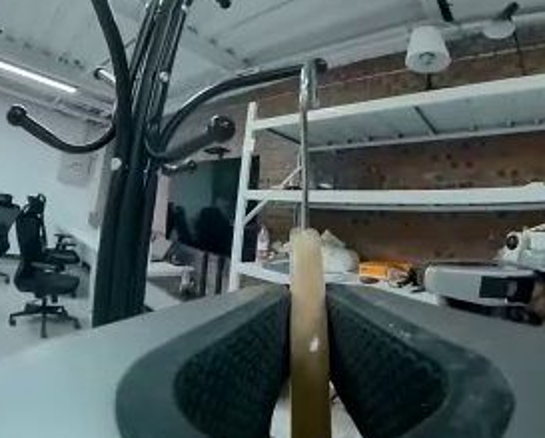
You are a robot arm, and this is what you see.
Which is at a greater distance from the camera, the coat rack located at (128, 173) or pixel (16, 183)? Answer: Pixel (16, 183)
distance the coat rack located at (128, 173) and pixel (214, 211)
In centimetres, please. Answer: 210.6cm
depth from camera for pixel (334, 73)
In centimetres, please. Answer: 218.0cm
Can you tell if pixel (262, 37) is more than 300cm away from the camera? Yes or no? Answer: No
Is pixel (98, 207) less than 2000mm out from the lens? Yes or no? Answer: No
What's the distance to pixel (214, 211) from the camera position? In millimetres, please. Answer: 2357mm
